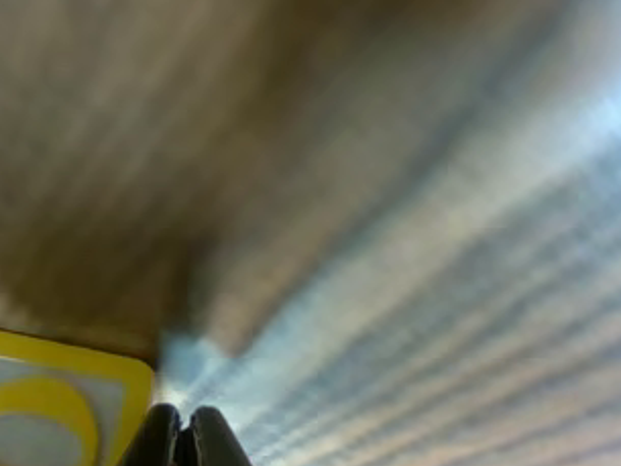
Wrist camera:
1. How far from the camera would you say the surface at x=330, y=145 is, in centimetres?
6.2cm
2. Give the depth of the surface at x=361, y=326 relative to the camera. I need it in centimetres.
8.5cm
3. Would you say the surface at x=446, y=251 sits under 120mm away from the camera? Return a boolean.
true
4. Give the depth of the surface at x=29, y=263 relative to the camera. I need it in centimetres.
8.1cm
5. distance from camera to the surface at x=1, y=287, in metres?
0.086m
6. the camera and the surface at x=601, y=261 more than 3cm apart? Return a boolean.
true
